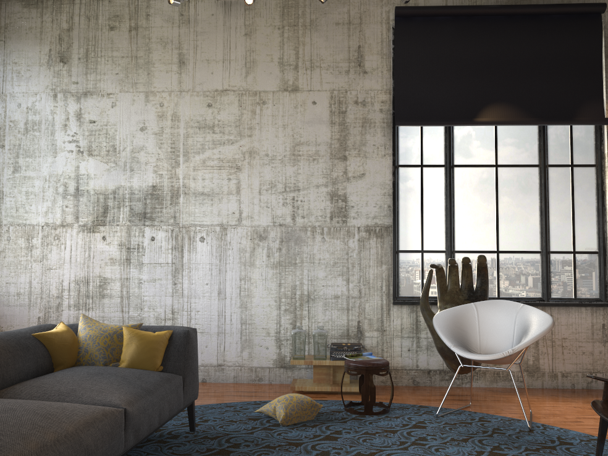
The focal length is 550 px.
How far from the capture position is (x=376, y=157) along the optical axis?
21.6 feet

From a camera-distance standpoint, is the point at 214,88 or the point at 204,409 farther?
the point at 214,88

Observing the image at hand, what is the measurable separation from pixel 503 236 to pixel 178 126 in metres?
4.14

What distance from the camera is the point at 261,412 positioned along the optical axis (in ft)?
15.4

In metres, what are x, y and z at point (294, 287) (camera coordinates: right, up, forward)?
(-0.11, -0.70, 6.47)

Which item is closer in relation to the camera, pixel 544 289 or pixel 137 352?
pixel 137 352

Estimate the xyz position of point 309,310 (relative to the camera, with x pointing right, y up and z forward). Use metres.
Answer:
(0.06, -0.97, 6.43)

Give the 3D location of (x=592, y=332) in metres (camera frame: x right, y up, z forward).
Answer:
(3.32, -1.20, 6.26)

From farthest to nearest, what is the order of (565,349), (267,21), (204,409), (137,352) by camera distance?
(267,21) → (565,349) → (204,409) → (137,352)

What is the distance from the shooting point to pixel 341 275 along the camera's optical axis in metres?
6.46

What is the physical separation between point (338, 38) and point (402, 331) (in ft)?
11.8

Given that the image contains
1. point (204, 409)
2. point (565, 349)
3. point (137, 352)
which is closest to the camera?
point (137, 352)

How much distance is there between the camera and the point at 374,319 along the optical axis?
6.39 m

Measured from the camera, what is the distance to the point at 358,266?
6.46 metres

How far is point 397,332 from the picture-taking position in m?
6.36

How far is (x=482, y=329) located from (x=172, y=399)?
3024mm

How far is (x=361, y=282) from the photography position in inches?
254

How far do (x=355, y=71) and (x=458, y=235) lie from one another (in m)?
2.33

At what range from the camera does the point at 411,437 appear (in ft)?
13.6

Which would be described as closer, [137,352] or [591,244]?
[137,352]

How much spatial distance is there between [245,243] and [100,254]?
5.81ft

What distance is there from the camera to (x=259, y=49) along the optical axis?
6792mm

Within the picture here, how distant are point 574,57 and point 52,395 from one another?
653cm
